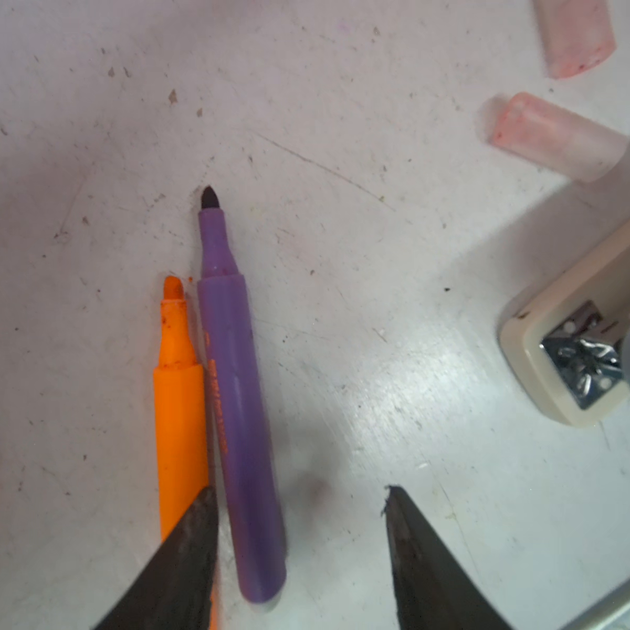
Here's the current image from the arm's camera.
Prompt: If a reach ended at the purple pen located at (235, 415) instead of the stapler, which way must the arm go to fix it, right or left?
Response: right

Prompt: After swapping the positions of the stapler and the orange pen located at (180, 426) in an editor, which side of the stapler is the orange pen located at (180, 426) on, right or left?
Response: right

